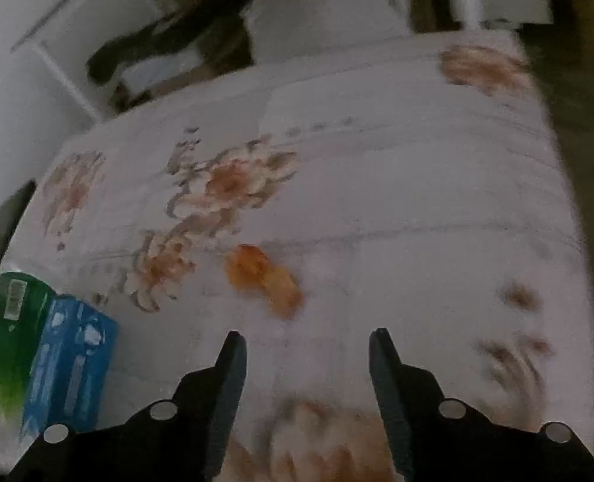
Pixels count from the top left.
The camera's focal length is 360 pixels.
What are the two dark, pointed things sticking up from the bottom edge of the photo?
They are the fingers of the gripper.

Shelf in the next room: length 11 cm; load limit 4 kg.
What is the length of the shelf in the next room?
The shelf in the next room is 11 cm long.

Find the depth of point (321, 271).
0.205m

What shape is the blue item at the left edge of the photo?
It is box-shaped, with flat sides and straight edges.

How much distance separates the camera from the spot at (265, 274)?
0.217m

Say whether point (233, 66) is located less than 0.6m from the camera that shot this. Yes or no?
no

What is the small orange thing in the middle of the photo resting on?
It is resting on a pale cloth with a flower pattern.

